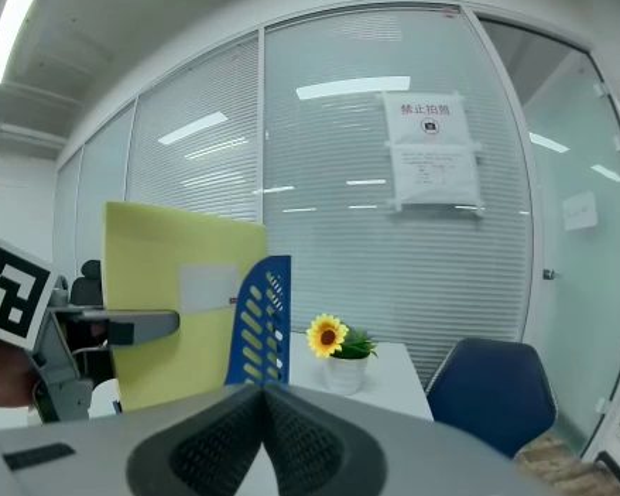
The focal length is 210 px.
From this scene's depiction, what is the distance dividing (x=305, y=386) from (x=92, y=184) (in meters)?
2.348

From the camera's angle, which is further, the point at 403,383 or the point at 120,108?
the point at 120,108

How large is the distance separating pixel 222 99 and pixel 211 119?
128 mm

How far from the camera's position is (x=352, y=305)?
79.8cm

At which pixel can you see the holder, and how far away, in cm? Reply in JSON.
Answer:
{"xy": [264, 320], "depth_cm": 28.5}

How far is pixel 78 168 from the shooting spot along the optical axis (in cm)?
144.2

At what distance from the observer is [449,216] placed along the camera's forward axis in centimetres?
74.3

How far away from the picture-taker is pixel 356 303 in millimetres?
795

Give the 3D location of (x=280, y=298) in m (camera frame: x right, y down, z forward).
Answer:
(-0.043, 0.077, 0.313)

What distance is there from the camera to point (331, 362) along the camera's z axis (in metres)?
0.421

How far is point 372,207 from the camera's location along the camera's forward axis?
806 mm

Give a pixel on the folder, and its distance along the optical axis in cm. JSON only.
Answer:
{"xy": [175, 303], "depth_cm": 18.7}

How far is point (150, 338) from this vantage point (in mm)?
147

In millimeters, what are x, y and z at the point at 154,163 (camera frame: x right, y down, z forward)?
(-948, -579, 1098)

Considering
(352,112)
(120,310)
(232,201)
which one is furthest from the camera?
(232,201)

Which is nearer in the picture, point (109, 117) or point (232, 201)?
point (232, 201)

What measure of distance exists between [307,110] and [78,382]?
108.0cm

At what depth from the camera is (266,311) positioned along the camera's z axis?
11.32 inches

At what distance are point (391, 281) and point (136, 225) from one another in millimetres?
782
